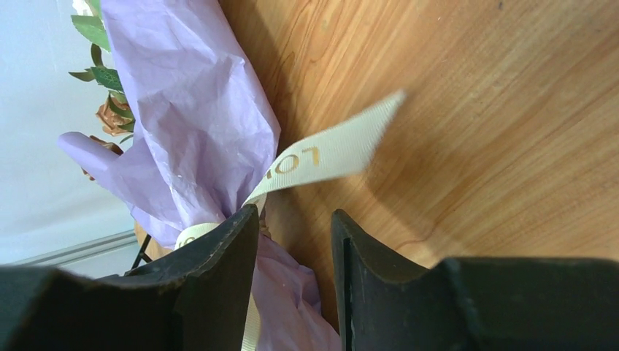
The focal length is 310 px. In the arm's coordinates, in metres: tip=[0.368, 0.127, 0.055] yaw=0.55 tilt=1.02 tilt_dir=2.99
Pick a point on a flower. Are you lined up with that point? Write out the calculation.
Flower: pixel (112, 120)
Going straight down, the gripper lands at: (353, 192)
Gap right in the image ≈ -0.360 m
Gap up in the image ≈ 0.014 m
Image right, in the arm's axes = (cos(yaw), sin(yaw)) = (cos(0.55), sin(0.55)) = (0.853, 0.523)
Image up, in the arm's axes = (-sin(yaw), cos(yaw)) = (-0.523, 0.853)
Move = gap right * image right + gap up * image up = -0.360 * (0.853, 0.523) + 0.014 * (-0.523, 0.853) = (-0.314, -0.176) m
New position = tip + move = (0.368, 0.127) + (-0.314, -0.176) = (0.054, -0.049) m
Distance to move = sqrt((-0.314)^2 + (-0.176)^2) = 0.360 m
Lined up (within 0.02 m)? 0.360 >= 0.02, so no
